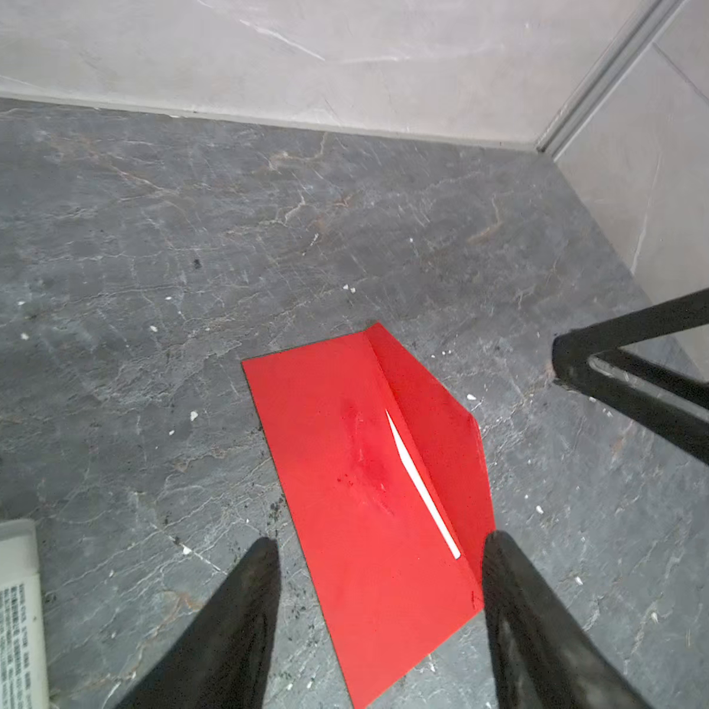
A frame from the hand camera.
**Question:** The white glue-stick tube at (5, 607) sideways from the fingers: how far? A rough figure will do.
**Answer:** Left: 0.17 meters

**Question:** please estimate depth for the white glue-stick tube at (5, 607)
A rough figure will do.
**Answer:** 0.18 meters

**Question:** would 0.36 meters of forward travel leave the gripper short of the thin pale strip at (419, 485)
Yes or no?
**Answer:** No

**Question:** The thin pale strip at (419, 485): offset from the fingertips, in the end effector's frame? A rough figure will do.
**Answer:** Right: 0.03 meters, then down: 0.15 meters, then forward: 0.17 meters

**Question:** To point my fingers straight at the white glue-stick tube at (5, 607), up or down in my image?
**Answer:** Down

